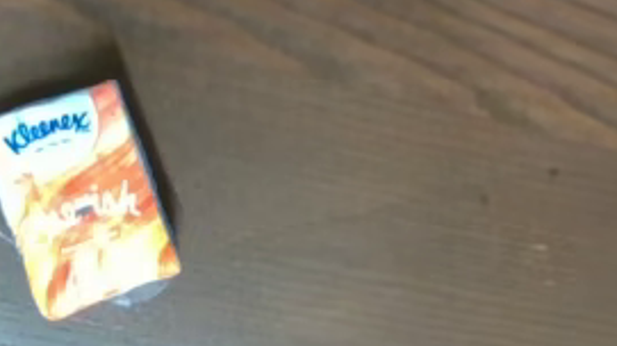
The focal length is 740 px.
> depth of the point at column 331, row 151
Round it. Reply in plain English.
The depth of the point at column 331, row 151 is 0.32 metres.
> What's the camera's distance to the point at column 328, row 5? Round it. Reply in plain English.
Measured from the camera, the point at column 328, row 5 is 0.31 metres away.
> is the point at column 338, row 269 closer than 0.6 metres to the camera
yes
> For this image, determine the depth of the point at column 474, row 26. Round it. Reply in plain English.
In camera coordinates, the point at column 474, row 26 has a depth of 0.33 metres.
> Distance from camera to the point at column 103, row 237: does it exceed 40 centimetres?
no
